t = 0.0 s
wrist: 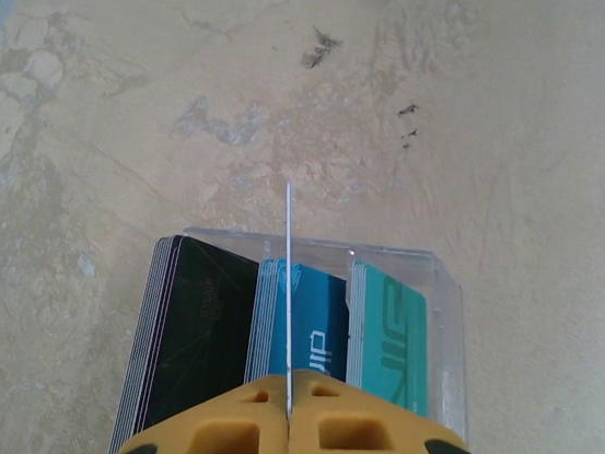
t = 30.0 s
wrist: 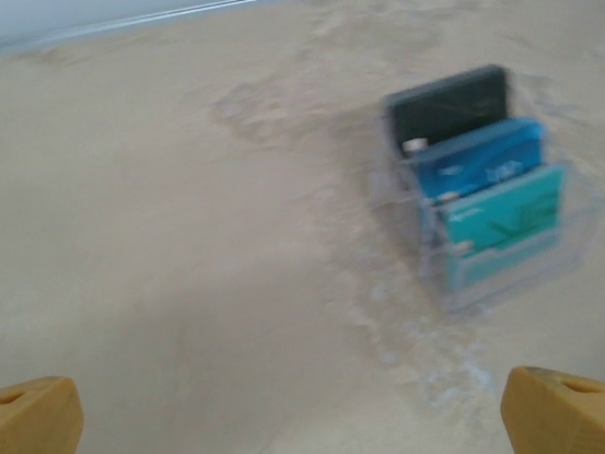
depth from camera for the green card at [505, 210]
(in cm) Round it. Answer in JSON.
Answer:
{"result_cm": 26}
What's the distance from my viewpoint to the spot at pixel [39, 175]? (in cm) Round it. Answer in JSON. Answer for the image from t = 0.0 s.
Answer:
{"result_cm": 27}
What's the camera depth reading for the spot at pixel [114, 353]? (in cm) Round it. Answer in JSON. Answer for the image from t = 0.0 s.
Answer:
{"result_cm": 22}
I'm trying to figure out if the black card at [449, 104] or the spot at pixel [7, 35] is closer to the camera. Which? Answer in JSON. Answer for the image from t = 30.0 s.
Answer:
{"result": "black card at [449, 104]"}
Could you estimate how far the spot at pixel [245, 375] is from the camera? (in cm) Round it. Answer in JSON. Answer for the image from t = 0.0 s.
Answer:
{"result_cm": 15}
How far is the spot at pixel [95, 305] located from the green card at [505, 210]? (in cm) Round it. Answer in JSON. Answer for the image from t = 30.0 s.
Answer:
{"result_cm": 25}
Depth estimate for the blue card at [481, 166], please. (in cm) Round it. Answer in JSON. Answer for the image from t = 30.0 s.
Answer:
{"result_cm": 26}
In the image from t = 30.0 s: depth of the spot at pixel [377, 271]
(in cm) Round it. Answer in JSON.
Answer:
{"result_cm": 28}
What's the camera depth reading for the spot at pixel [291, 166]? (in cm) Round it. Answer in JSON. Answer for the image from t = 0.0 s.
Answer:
{"result_cm": 25}
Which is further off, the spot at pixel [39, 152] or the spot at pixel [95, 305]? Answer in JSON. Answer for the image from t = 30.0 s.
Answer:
{"result": "spot at pixel [39, 152]"}
